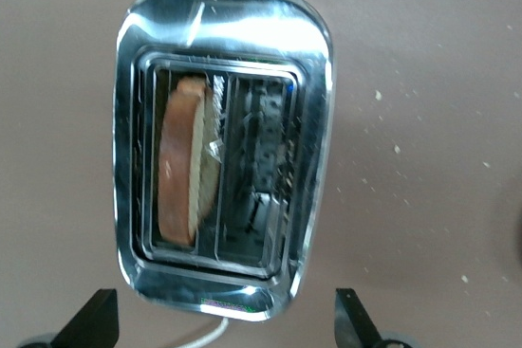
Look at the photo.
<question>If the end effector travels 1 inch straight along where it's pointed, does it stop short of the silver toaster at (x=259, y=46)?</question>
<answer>yes</answer>
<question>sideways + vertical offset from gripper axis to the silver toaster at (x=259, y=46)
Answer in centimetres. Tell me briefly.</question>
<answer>Move the gripper 1.6 centimetres right and 12.6 centimetres up.</answer>
